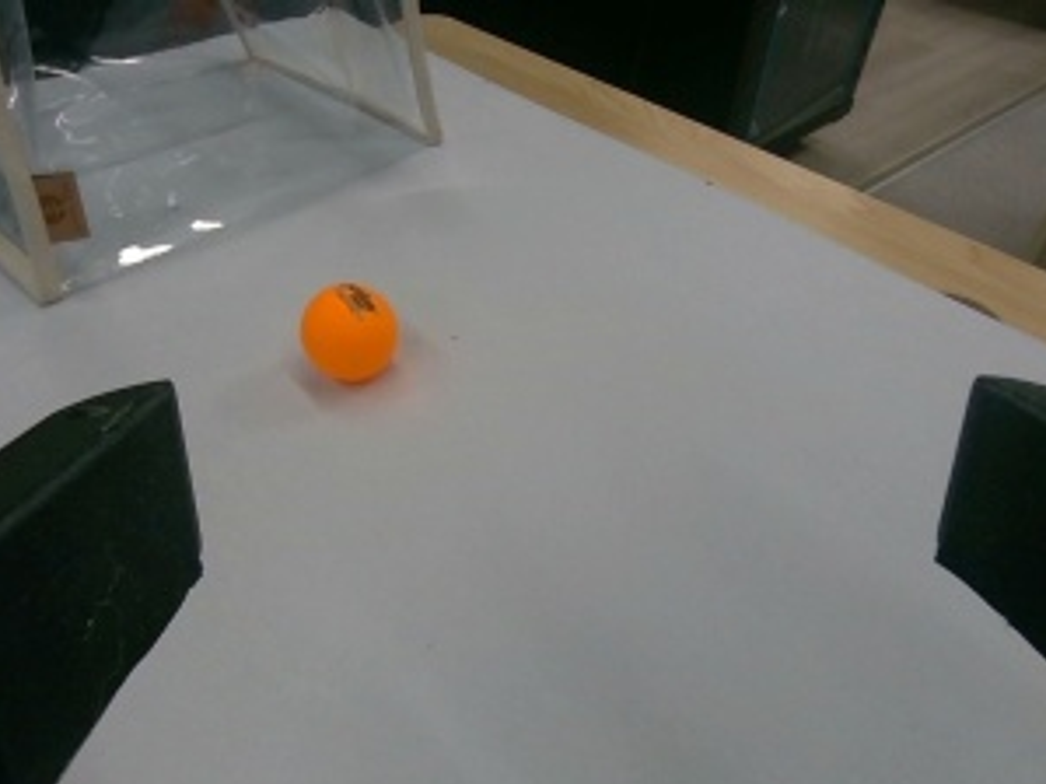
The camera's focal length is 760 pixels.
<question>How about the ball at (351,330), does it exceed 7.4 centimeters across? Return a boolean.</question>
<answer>False</answer>
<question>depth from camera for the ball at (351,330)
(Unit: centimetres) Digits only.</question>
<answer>30</answer>
